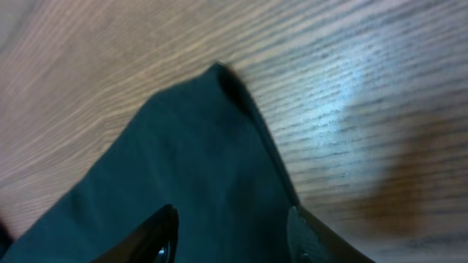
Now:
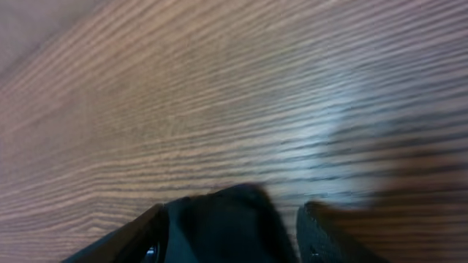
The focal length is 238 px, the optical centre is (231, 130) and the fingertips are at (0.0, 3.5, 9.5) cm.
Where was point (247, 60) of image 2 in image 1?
out of view
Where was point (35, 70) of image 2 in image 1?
[34, 29]
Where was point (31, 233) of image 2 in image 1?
[58, 165]
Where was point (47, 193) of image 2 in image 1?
[64, 129]
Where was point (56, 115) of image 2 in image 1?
[59, 63]
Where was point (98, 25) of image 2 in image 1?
out of view
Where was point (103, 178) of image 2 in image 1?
[106, 102]
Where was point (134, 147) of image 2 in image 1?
[127, 68]
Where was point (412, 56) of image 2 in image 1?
out of view
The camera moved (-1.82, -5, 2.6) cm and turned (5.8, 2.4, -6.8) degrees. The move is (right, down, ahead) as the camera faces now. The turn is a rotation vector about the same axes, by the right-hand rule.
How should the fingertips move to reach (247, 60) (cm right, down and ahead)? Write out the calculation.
Match in image 1: out of view, so can't triangulate
Estimated depth: about 12.4 cm
Right of the camera = (x - centre x) * depth / focal length = (247 - 231) * 12.4 / 238 = 0.8 cm
Down from the camera = (y - centre y) * depth / focal length = (60 - 130) * 12.4 / 238 = -3.6 cm
Offset = (right, down, depth) - fingertips = (0.8, -3.6, 12.4) - (0.0, 3.5, 9.5) = (0.8, -7.1, 2.9) cm
If I closed now, would that point be between the fingertips? no
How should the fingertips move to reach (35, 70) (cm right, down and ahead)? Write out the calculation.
Match in image 1: (34, 29)
Lens distortion: small
Corrected for the turn = (34, 29) rotated by (-5.8, -2.4, 6.8) degrees = (38, 31)
Parallax in y = 31 - 70 = -39 px
Pixels from centre = 31 - 130 = -99 px
Depth = (focal length * move down - pixels from centre * move ahead) / parallax = (238 * (-5) - (-99) * 2.6) / (-39) = (-1190 - (-257.4)) / (-39) = -932.6 / (-39) = 23.9 cm
Right of the camera: about -20.0 cm
Down from the camera: about -6.1 cm
Offset = (right, down, depth) - fingertips = (-20.0, -6.1, 23.9) - (0.0, 3.5, 9.5) = (-20.0, -9.6, 14.4) cm
If I closed now, would that point be between the fingertips? no
